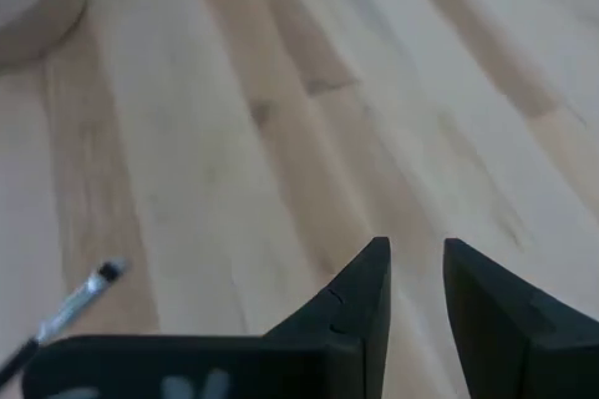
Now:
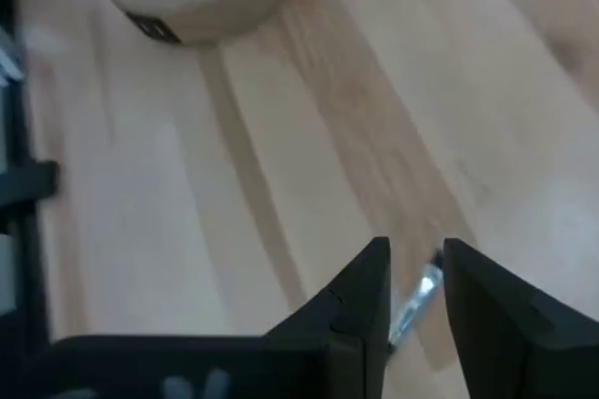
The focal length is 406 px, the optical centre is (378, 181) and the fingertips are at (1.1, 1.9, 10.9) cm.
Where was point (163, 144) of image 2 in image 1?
out of view
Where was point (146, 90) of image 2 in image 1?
out of view
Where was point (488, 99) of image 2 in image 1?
[190, 143]
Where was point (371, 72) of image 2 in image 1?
[106, 114]
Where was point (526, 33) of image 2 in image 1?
[236, 95]
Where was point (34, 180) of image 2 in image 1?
out of view
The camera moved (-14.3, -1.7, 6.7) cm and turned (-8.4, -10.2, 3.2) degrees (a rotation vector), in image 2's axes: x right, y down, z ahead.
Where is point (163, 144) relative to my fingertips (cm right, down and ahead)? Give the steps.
In image 1: out of view, so can't triangulate
Estimated depth ≈ 25.2 cm
Right of the camera ≈ -13.5 cm
Down from the camera ≈ -2.3 cm
From the fingertips = (right, down, depth) − fingertips = (-13.5, -2.3, 25.2) − (1.1, 1.9, 10.9) = (-14.6, -4.2, 14.3) cm
Between the fingers? no
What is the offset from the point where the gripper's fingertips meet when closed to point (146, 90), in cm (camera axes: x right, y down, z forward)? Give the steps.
In image 1: out of view, so can't triangulate
Estimated depth ≈ 26.9 cm
Right of the camera ≈ -15.6 cm
Down from the camera ≈ -6.1 cm
From the fingertips = (right, down, depth) − fingertips = (-15.6, -6.1, 26.9) − (1.1, 1.9, 10.9) = (-16.7, -8.0, 16.0) cm
Between the fingers? no
